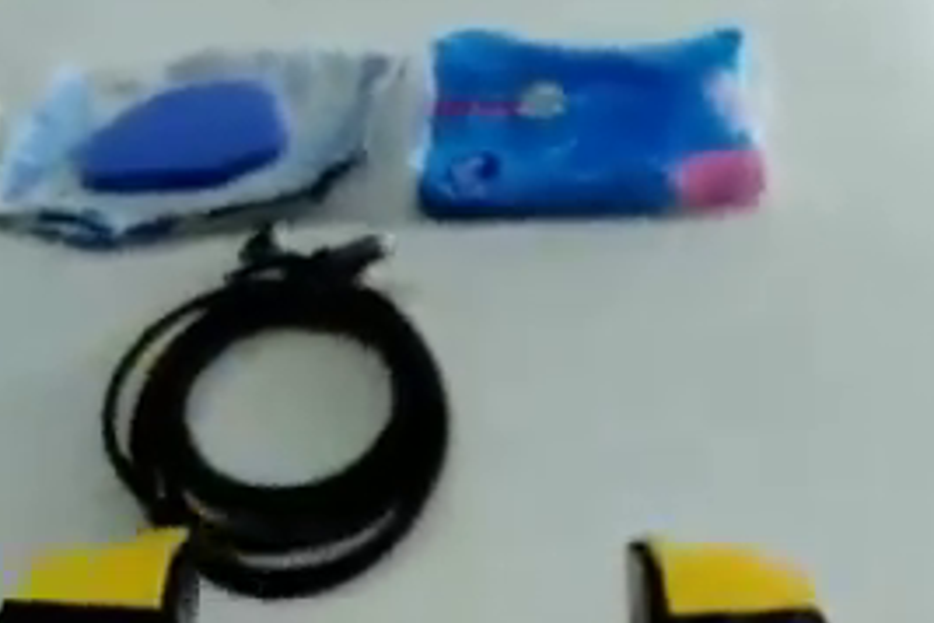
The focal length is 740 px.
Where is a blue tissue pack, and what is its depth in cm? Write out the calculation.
Position in the image: (543, 127)
Edges: (428, 122), (746, 122)
Span in the image = 746 - 428 = 318 px
Physical span: about 12.5 cm
Depth = focal length * physical span / span in the image = 740 * 12.5 / 318 = 29.1 cm
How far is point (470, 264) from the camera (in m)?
0.260
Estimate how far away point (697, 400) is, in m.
0.200
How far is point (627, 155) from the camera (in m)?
0.264
